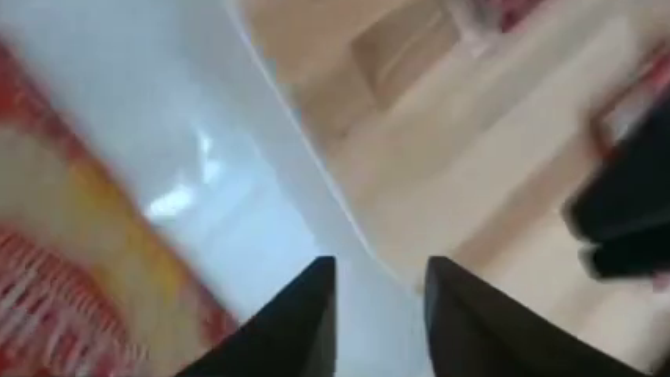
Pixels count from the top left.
### How do the point at (x=462, y=55) and the point at (x=209, y=71) compare, which is closer to the camera?
The point at (x=209, y=71).

### How do the point at (x=584, y=219) and the point at (x=631, y=347) compare, which is closer to the camera?
The point at (x=584, y=219).

### How do the point at (x=314, y=269) and the point at (x=538, y=170) compare, which is closer to the camera?
The point at (x=314, y=269).

### Work out how far the point at (x=570, y=281) is from the camera's viewpoint.
Roughly 337 mm.

### In the actual world, the point at (x=570, y=281) is how far from the point at (x=209, y=71)?
Roughly 268 mm.

